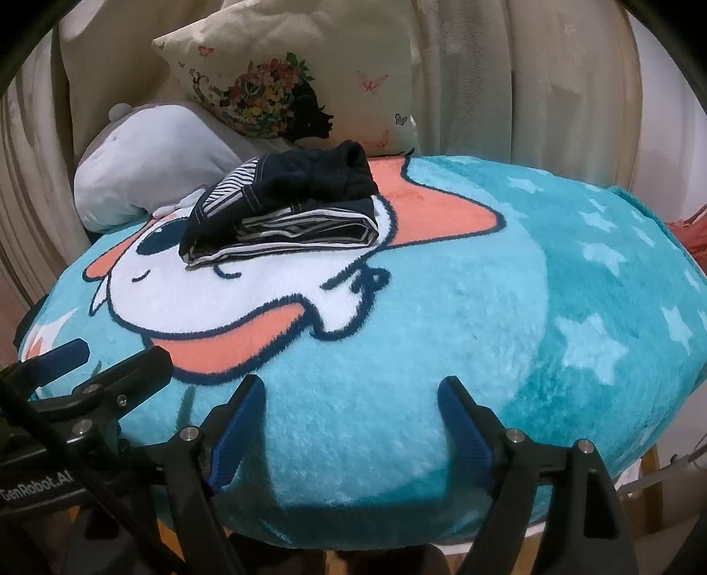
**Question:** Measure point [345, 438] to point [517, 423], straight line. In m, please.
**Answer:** As the crow flies, point [345, 438] to point [517, 423] is 0.078 m.

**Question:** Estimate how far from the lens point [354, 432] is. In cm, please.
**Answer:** The camera is separated from point [354, 432] by 10.6 cm.

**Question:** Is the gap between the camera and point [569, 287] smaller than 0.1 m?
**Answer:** no

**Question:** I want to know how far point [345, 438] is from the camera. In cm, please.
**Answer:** Along the camera's viewing axis, point [345, 438] is 10.5 cm out.

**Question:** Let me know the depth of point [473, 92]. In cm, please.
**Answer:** Measured from the camera, point [473, 92] is 29.2 cm away.

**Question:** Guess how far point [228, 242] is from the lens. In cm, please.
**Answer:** From where the picture was taken, point [228, 242] is about 19.7 cm away.

